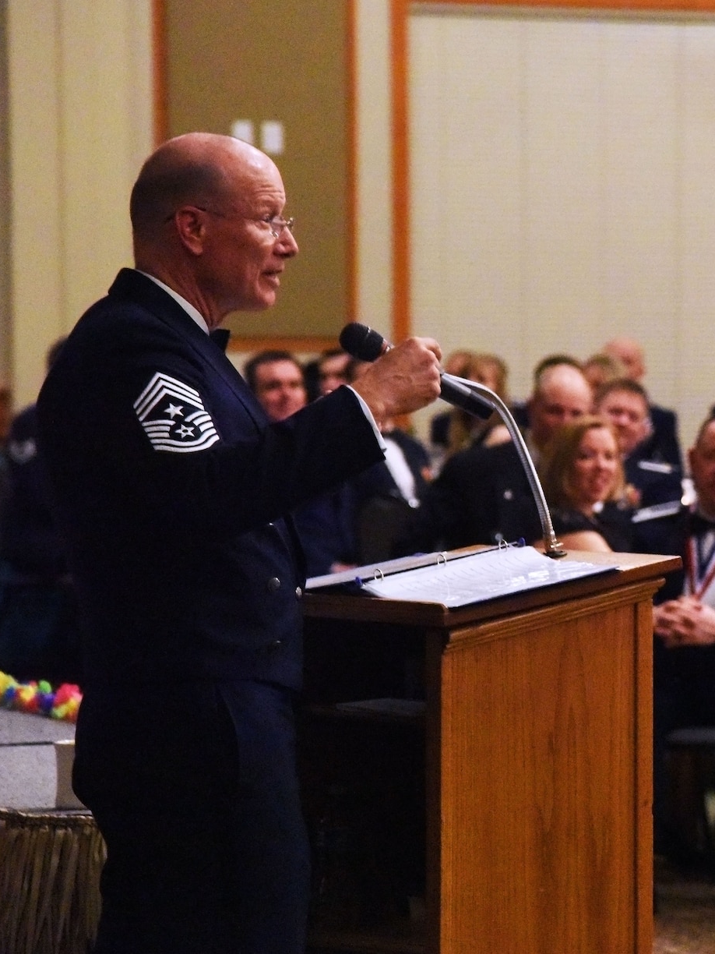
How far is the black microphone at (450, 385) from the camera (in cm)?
487.1
